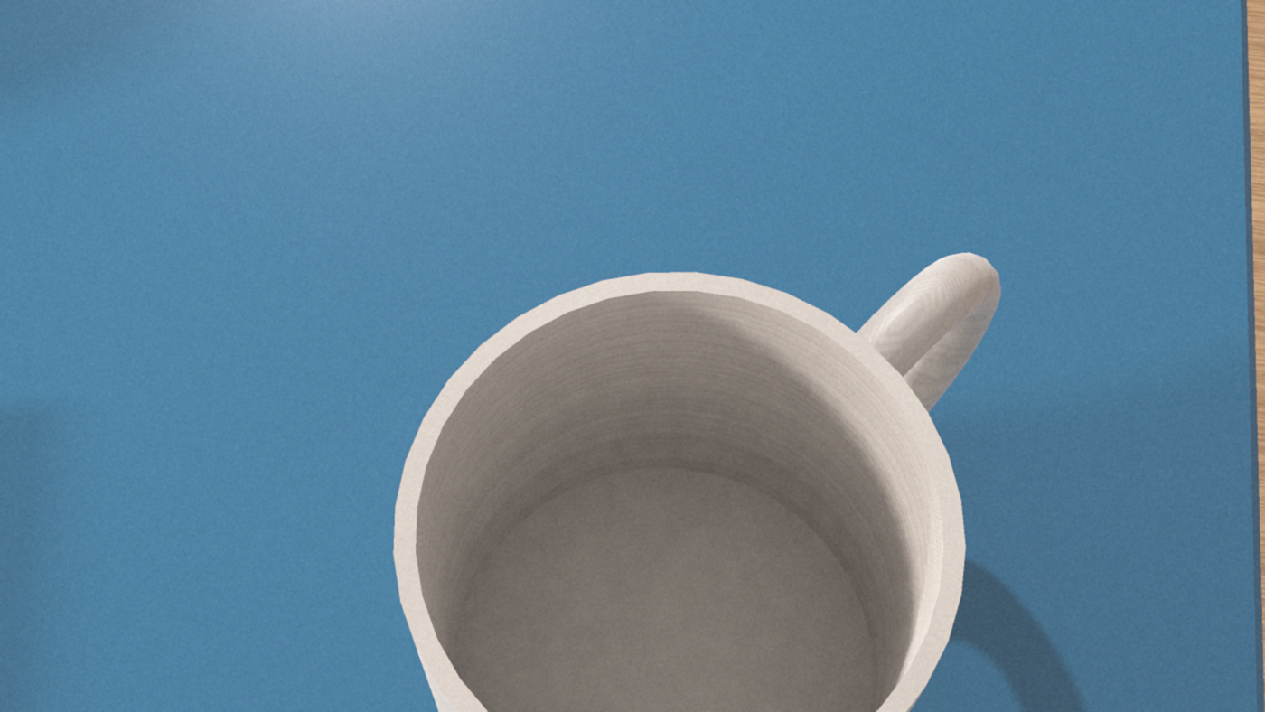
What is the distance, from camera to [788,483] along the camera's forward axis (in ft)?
1.06

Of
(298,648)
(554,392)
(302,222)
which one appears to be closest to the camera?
(554,392)

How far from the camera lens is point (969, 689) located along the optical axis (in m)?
0.33

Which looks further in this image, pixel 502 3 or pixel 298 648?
pixel 502 3

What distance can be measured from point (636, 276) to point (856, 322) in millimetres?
93

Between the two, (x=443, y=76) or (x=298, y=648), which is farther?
(x=443, y=76)

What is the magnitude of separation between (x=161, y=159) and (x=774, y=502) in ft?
0.46

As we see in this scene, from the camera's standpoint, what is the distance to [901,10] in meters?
0.38

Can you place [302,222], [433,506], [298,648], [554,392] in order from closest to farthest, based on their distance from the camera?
[433,506], [554,392], [298,648], [302,222]

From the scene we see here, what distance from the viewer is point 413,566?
0.829ft

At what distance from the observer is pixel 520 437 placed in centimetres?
29.8

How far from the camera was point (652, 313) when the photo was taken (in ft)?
0.91

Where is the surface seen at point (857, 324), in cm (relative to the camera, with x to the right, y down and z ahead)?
(4.3, -0.6, 35.4)

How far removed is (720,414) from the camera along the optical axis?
1.019ft

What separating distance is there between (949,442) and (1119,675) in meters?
0.05

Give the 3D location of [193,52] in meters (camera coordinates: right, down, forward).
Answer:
(-0.089, -0.062, 0.377)

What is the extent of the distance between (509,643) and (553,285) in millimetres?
72

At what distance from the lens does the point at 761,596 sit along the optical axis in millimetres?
327

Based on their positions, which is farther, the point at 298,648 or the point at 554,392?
the point at 298,648

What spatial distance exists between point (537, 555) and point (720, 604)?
0.03 metres

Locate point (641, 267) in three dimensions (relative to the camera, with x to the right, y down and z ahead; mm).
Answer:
(2, -17, 358)

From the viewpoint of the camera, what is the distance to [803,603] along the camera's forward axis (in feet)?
1.07

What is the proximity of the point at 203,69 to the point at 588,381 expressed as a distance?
0.13 m
